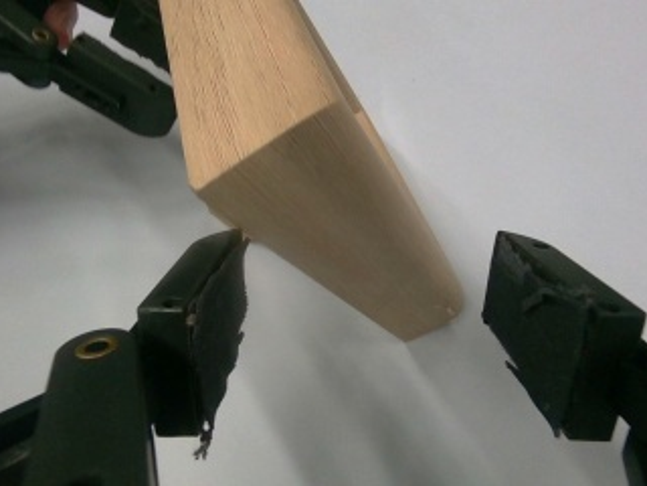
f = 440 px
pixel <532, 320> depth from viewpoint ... 8 centimeters
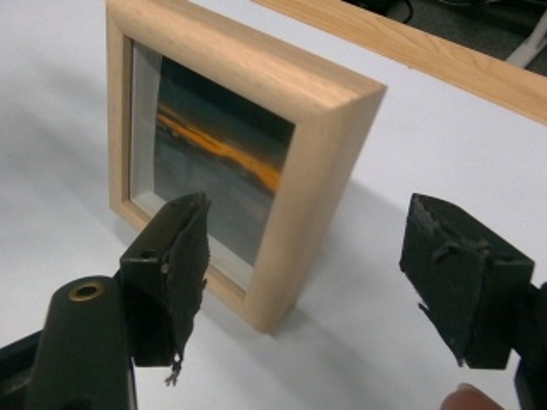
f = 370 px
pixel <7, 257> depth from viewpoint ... 21 centimeters
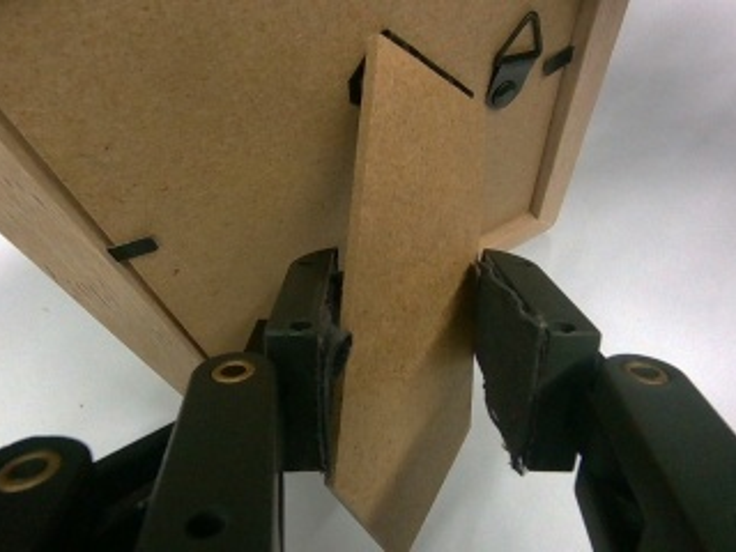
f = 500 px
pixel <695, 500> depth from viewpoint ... 5 centimeters
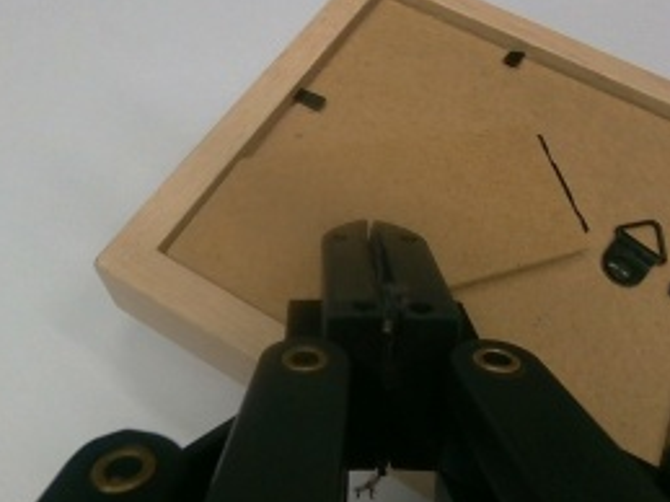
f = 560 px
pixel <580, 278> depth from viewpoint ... 13 centimeters
